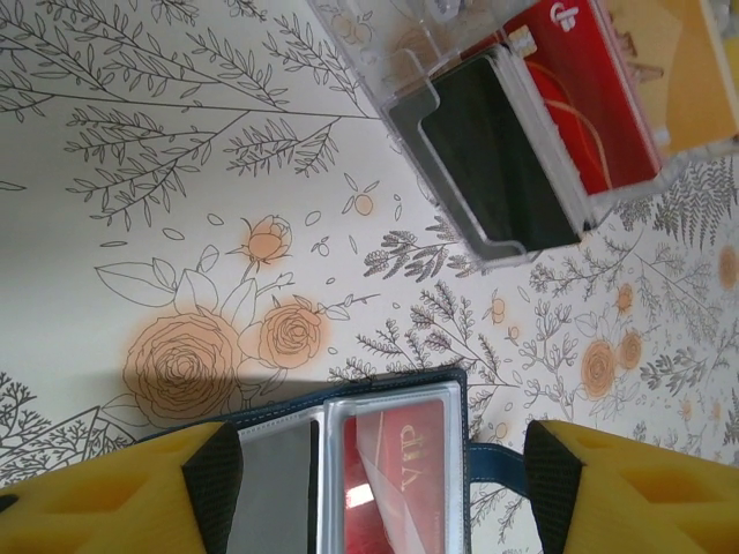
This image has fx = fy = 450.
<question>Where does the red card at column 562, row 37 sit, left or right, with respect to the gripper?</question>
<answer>right</answer>
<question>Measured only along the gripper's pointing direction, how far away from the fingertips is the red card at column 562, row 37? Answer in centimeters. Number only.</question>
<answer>11.8</answer>
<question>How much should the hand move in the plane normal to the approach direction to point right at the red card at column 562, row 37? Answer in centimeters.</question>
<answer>right by 6.8, up by 8.0</answer>
